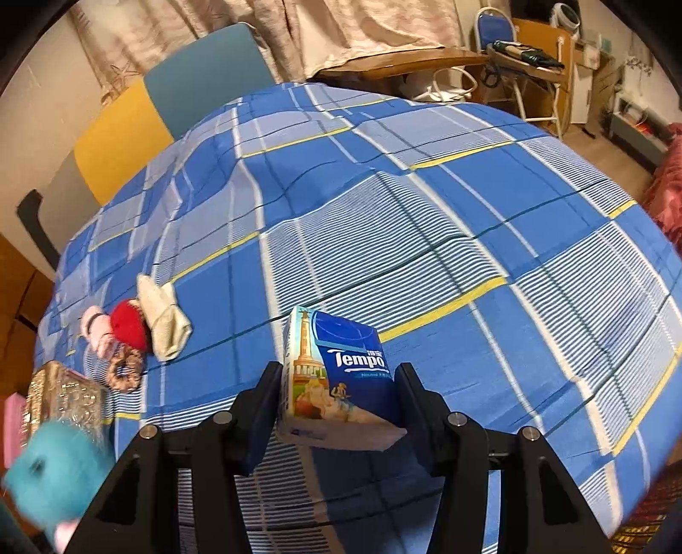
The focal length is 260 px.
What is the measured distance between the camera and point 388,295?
18.6cm

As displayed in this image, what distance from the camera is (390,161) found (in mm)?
267

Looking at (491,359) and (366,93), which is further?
(366,93)

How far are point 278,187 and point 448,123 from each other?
260 millimetres

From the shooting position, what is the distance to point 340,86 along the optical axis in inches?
23.84

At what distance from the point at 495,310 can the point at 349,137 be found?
0.987 feet

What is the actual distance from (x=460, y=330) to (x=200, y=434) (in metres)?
0.154

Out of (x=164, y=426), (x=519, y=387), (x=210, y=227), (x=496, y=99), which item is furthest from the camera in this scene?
(x=496, y=99)

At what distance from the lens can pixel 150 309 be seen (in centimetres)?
22.9

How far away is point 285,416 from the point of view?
0.089 m

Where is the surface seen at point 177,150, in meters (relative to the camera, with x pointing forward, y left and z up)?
(0.531, 0.440, 0.402)

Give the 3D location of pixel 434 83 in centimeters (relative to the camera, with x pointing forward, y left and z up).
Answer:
(58.6, -30.7, 68.5)

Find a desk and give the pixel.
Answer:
[404,63]

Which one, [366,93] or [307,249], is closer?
[307,249]

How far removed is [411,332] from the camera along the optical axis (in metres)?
0.167

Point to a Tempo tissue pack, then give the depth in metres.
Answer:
(341,383), 0.105 metres

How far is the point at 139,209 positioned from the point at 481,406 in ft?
2.537

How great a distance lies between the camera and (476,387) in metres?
0.136

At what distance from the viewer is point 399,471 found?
12.3cm
